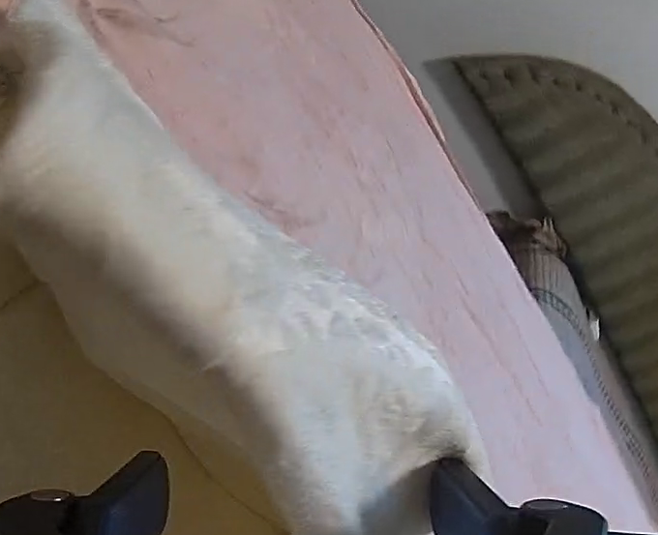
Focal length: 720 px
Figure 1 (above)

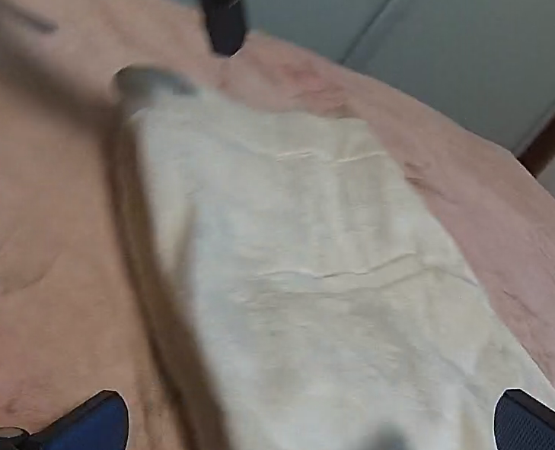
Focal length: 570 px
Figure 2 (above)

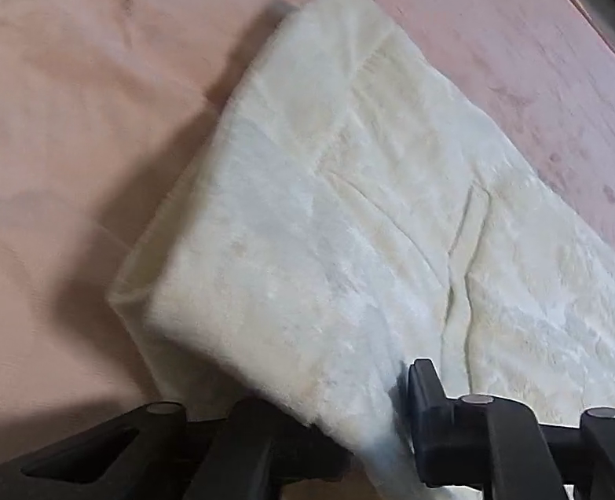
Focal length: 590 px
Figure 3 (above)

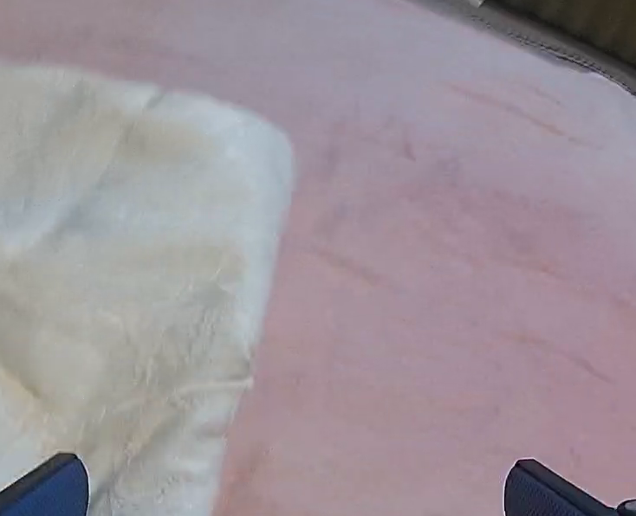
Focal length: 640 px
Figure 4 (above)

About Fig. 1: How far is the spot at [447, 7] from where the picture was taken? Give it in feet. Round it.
It's 5 feet away.
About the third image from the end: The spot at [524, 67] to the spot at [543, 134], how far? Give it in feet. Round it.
Around 1 foot, point to point.
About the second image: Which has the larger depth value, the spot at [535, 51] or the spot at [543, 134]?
The spot at [543, 134] is deeper.
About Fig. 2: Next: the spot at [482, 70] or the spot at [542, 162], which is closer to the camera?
Looks like the spot at [482, 70].
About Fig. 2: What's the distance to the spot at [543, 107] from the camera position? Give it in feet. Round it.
About 5 feet from the camera.
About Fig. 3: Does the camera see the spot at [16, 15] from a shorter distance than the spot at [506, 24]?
Yes
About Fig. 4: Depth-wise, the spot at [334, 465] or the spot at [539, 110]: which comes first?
It's the spot at [334, 465].
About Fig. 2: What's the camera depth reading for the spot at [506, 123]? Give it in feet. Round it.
It's roughly 5 feet from the lens.
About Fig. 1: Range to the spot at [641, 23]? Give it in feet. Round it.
It's 5 feet away.
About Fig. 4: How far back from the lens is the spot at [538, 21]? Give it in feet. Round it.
Its depth is about 5 feet.
